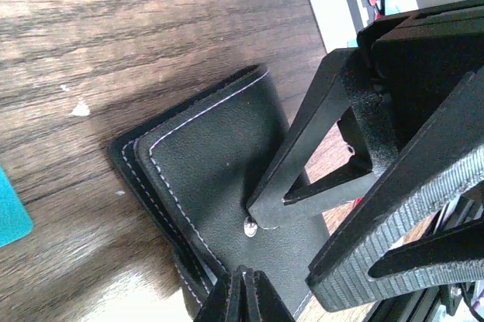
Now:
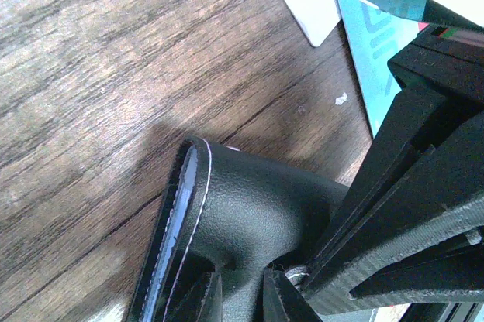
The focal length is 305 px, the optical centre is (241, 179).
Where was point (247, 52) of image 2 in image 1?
[297, 53]
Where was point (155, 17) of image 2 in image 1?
[256, 11]
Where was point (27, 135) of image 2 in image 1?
[178, 45]
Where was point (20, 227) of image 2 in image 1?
[157, 101]
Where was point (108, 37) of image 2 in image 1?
[231, 10]
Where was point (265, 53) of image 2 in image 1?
[306, 59]
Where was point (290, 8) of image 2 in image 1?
[323, 38]
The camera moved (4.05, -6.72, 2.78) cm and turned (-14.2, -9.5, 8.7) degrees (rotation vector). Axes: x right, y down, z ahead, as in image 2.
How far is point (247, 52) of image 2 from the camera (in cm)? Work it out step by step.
Same point in image 1: (297, 53)
Lens distortion: small
Without the rotation = (297, 53) rotated by (14.2, 9.5, -8.7) degrees = (334, -70)
Parallax in y = -70 - 52 = -122 px
Pixels from centre = -70 - 179 = -249 px
Depth = (focal length · move down - pixels from centre · move ahead) / parallax = (305 · (-6.72) - (-249) · 2.78) / (-122) = (-2049.6 - (-692.22)) / (-122) = -1357.38 / (-122) = 11.1 cm
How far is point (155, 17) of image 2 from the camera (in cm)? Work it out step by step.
Same point in image 1: (256, 11)
Lens distortion: small
Without the rotation = (256, 11) rotated by (14.2, 9.5, -8.7) degrees = (278, -115)
Parallax in y = -115 - 17 = -132 px
Pixels from centre = -115 - 179 = -294 px
Depth = (focal length · move down - pixels from centre · move ahead) / parallax = (305 · (-6.72) - (-294) · 2.78) / (-132) = (-2049.6 - (-817.32)) / (-132) = -1232.28 / (-132) = 9.3 cm
